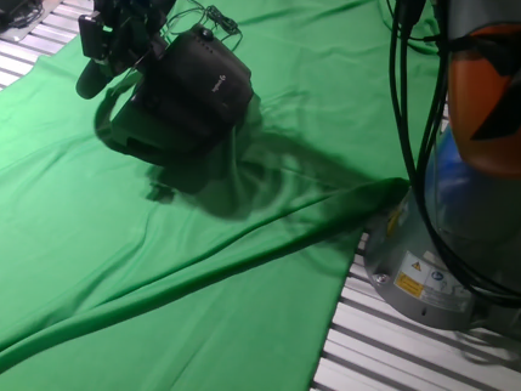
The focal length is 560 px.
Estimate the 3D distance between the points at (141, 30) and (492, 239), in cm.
55.5
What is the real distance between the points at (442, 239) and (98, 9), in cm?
52.6
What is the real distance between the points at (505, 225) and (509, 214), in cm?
1.3
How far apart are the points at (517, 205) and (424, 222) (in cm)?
10.3
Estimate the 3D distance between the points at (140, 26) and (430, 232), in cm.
49.9
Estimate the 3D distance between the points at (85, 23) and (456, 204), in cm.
51.2
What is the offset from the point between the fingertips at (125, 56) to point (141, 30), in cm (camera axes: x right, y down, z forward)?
2.3, -4.1, 0.9
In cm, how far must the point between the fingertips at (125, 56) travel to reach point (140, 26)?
5.1
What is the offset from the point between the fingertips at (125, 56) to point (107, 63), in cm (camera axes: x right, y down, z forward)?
-1.9, 2.1, -5.0
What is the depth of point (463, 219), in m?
0.66
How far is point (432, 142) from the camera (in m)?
0.70
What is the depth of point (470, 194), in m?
0.66
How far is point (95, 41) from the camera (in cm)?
73.8
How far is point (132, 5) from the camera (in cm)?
77.6
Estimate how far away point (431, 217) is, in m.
0.68
